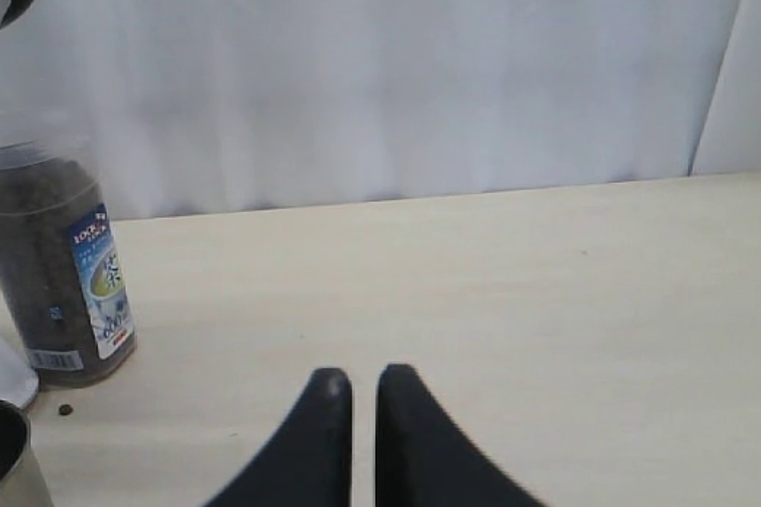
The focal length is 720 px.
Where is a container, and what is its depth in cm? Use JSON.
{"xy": [21, 165], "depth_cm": 40.4}
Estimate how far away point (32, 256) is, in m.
0.428
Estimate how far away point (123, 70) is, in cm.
65.9
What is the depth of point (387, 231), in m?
0.652
